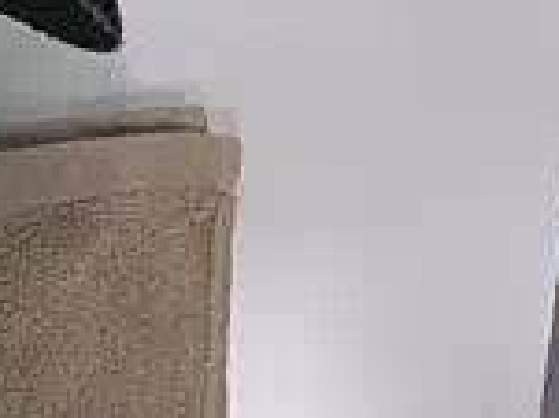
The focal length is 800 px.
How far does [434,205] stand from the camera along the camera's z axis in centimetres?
34.9

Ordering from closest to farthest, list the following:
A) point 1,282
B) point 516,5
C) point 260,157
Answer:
point 1,282, point 260,157, point 516,5

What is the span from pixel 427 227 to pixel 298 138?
85 millimetres

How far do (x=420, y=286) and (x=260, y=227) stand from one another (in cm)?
9.5

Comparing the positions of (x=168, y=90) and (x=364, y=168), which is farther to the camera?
(x=364, y=168)

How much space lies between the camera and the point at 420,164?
0.337 metres

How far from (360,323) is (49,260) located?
0.143m

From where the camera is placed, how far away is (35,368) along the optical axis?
0.241 m

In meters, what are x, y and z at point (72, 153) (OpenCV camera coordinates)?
(-0.053, -0.014, 0.229)

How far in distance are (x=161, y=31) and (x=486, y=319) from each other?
0.222m

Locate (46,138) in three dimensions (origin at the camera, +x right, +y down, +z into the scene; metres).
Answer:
(-0.063, -0.019, 0.242)

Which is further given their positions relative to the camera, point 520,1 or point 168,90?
point 520,1

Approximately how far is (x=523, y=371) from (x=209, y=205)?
24.0 centimetres

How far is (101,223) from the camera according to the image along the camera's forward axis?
243mm

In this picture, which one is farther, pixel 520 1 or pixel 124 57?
pixel 520 1

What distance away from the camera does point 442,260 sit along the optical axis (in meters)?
0.360

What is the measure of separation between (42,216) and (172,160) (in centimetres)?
3.9

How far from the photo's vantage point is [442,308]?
36.7 centimetres

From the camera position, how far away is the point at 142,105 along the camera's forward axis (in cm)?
25.7

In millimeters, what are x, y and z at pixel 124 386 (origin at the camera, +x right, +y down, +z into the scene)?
(-47, 55, 259)

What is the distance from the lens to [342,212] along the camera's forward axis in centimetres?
31.7

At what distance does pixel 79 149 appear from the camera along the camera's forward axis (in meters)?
0.230

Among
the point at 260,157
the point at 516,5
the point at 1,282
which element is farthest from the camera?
the point at 516,5
